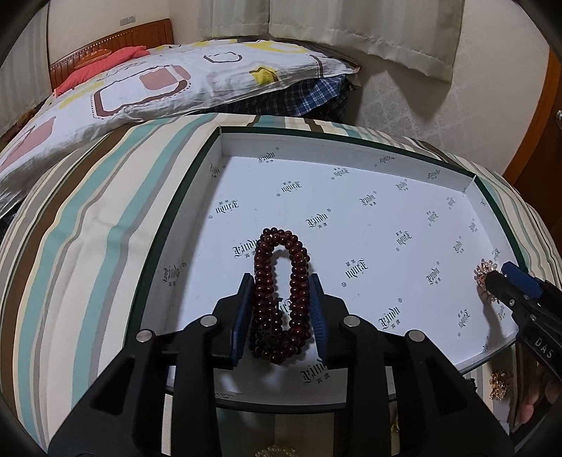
Q: Roughly how much farther back than the point at (293, 56) is the point at (333, 104) (centimetres)?
A: about 24.5 cm
Q: Roughly how much farther back than the point at (399, 322) is the point at (359, 56) (centimetres)?
A: about 51.6 cm
Q: Roughly how much farther back than the point at (447, 296) is the point at (413, 88) (centimetres)?
A: about 44.1 cm
Q: What is the Euclidean distance between the point at (399, 322) and the point at (447, 296) (centimetres)?
A: about 5.6 cm
